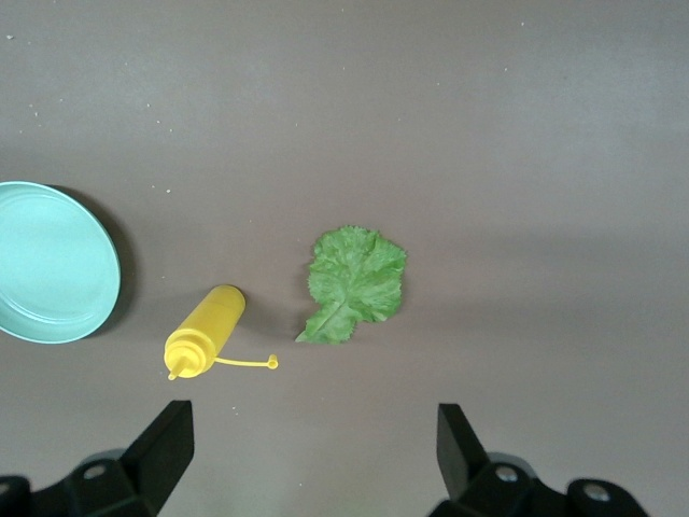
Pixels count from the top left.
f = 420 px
Input: Quick check: width of the green lettuce leaf at pixel 355,283? Reply in plain English.
Output: About 11.1 cm, judging by the image.
Input: Estimate the distance from the camera to the green lettuce leaf at pixel 355,283. Reply in plain English.
Output: Roughly 49.7 cm from the viewpoint.
Input: Which one's nearer, the yellow squeeze bottle at pixel 204,333 or the mint-green plate at pixel 48,265? Reply in plain English.
Output: The yellow squeeze bottle, it seems.
